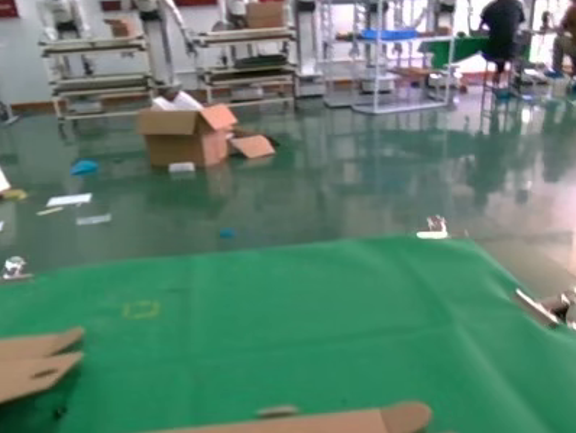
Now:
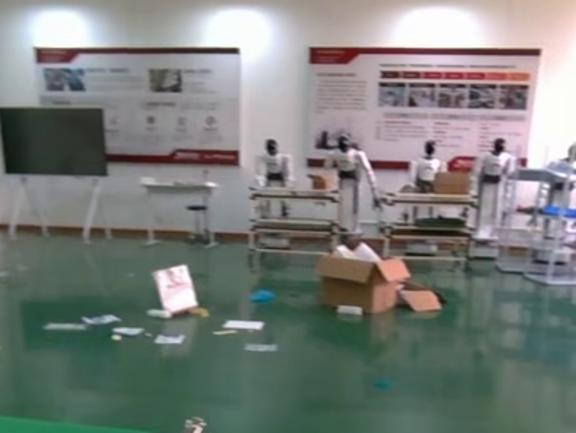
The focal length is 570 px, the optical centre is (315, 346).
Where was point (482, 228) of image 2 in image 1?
[305, 63]
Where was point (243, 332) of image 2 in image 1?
[71, 207]
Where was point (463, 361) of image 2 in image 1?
[304, 199]
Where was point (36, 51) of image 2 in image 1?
out of view
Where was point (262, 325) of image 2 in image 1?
[90, 196]
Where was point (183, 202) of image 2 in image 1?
out of view
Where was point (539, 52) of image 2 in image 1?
out of view
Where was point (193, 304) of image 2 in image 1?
[5, 187]
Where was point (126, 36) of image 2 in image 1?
out of view
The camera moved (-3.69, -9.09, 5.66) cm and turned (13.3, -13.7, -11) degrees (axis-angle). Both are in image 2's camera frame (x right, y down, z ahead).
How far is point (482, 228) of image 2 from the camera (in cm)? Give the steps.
In image 1: (305, 63)
Lens distortion: small
With the camera's turn undone = (305, 63) rotated by (-13.3, 13.7, 11) degrees = (478, 222)
Shift in y = 222 - 228 = -6 px, too small to triangulate
Depth ≈ 664.9 cm
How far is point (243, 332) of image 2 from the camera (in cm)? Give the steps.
In image 1: (71, 207)
Lens distortion: small
With the camera's turn undone = (71, 207) rotated by (-13.3, 13.7, 11) degrees = (240, 319)
Shift in y = 319 - 332 = -13 px
Pixels from centre = 319 - 346 = -27 px
Depth = (focal length · move down - pixels from centre · move ahead) / shift = (570 · (-9.09) - (-27) · 5.66) / (-13) = (-5181.3 - (-152.82)) / (-13) = -5028.48 / (-13) = 386.8 cm
